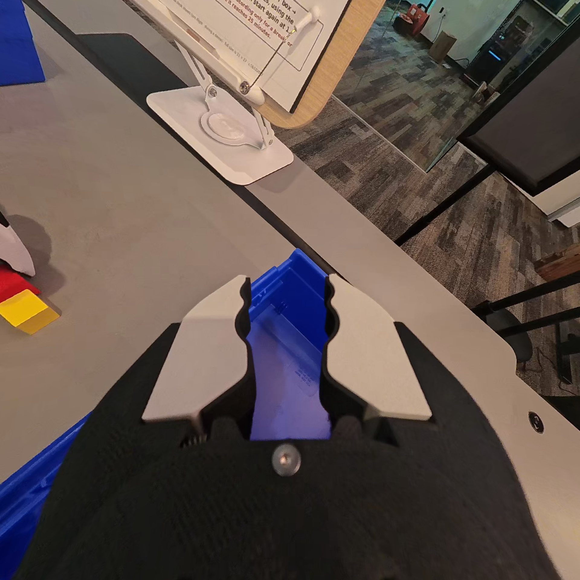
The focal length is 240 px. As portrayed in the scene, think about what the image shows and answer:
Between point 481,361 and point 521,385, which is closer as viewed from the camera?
point 481,361

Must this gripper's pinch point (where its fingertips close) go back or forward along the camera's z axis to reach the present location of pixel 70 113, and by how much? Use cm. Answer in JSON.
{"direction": "forward", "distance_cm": 19.3}

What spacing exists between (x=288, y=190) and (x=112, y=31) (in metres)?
0.439

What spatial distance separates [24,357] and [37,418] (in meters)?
0.054

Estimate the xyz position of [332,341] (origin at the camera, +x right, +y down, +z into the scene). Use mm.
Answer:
(15, 18, 85)

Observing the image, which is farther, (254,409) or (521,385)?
(521,385)

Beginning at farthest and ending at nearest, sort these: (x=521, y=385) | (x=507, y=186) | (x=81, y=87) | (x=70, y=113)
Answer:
(x=507, y=186) > (x=521, y=385) > (x=81, y=87) > (x=70, y=113)

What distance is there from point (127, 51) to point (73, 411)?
58.9cm

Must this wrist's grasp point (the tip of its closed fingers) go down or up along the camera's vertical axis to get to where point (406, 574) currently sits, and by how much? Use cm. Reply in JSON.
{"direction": "down", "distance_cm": 5.0}

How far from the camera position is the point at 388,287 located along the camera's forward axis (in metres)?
0.412

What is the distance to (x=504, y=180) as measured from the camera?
3.048m

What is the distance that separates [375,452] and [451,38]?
6.919 metres

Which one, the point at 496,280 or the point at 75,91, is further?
the point at 496,280

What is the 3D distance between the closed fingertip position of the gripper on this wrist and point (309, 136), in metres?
2.117

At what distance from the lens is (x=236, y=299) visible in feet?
0.348

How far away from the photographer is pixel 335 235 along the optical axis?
420 millimetres

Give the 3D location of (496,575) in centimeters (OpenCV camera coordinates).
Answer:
(3.1, 4.3, 3.7)

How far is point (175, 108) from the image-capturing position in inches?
16.18

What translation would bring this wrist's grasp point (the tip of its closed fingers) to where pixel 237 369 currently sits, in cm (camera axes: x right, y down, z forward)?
(-1.5, 3.1, -7.1)

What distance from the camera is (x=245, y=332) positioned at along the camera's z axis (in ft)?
0.344

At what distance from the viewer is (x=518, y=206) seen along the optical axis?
2803mm

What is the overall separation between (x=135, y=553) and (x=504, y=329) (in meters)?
2.006

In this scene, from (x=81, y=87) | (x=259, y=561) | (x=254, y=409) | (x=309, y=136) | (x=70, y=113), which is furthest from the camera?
(x=309, y=136)

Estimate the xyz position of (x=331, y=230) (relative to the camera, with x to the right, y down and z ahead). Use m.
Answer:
(0.072, -0.104, 0.422)

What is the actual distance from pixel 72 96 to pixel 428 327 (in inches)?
25.35

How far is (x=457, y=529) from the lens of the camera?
0.041m

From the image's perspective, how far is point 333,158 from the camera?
1877 mm
